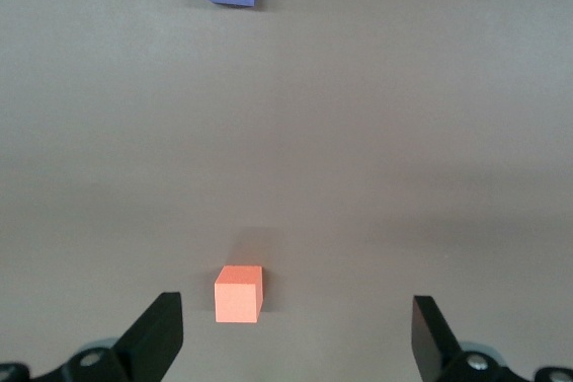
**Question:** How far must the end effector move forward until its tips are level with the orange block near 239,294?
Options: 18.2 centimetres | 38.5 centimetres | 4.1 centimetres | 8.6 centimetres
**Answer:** 38.5 centimetres

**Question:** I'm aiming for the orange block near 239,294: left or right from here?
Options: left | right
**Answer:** left

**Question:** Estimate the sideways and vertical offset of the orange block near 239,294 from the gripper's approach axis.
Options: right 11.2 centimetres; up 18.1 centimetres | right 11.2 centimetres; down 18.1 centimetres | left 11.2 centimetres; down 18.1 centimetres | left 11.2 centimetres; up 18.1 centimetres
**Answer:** left 11.2 centimetres; down 18.1 centimetres

